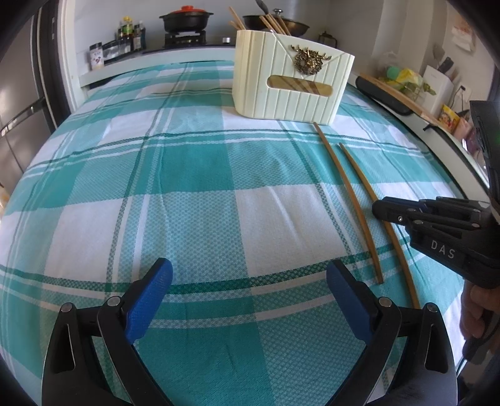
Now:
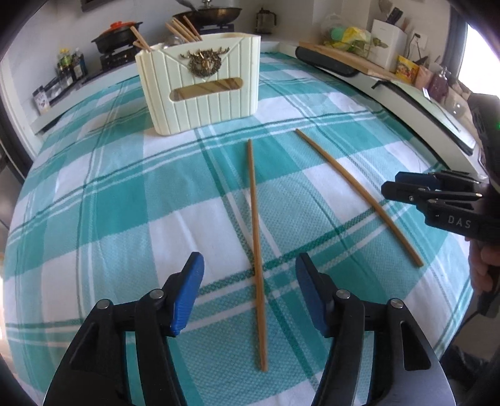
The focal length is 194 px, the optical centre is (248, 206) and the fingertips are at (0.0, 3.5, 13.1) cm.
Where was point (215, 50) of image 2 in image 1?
[320, 53]
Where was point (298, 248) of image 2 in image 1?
[379, 247]
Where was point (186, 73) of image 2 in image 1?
[289, 64]
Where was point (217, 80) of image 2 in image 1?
[313, 82]
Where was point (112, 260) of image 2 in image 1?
[179, 220]
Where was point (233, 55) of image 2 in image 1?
[332, 64]
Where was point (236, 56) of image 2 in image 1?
[334, 66]
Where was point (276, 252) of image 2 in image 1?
[363, 247]
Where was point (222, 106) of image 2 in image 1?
[309, 107]
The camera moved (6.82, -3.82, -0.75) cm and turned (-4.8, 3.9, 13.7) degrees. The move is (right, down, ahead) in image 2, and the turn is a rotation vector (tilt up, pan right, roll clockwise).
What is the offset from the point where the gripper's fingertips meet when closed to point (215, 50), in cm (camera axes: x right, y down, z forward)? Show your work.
Match in image 1: (320, 53)
Lens distortion: too large to triangulate
Depth by eye ~ 16.9 cm
Right of the camera ~ -3.9 cm
Down from the camera ~ -18.4 cm
Offset = (right, down, depth) - fingertips = (-3.9, -18.4, 16.9) - (0.0, 3.5, 13.1) = (-3.9, -21.9, 3.8) cm
Would the fingertips close on that exact spot? no
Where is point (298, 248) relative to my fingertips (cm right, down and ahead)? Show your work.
Match in image 1: (379, 247)
Lens distortion: too large to triangulate
Depth by eye ~ 15.5 cm
Right of the camera = (x - centre x) * depth / focal length = (298 - 248) * 15.5 / 194 = 4.0 cm
Down from the camera = (y - centre y) * depth / focal length = (248 - 206) * 15.5 / 194 = 3.4 cm
Offset = (right, down, depth) - fingertips = (4.0, 3.4, 15.5) - (0.0, 3.5, 13.1) = (4.0, -0.1, 2.4) cm
Would the fingertips close on that exact spot? no
